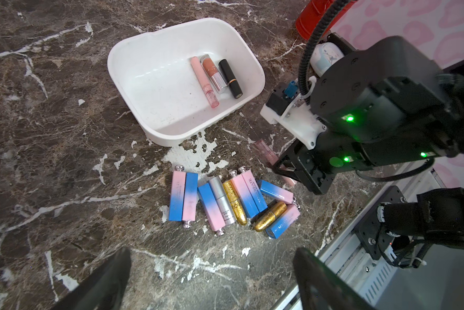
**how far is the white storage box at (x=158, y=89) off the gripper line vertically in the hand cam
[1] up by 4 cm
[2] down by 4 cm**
1

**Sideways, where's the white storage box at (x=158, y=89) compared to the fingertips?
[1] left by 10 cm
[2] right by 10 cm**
1

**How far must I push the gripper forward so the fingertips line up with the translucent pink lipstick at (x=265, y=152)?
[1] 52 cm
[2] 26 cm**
2

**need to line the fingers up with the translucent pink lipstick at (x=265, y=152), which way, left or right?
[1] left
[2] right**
2

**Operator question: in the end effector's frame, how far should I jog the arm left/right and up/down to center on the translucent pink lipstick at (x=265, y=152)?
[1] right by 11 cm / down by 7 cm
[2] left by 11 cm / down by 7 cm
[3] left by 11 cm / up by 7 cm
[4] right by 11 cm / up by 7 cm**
1

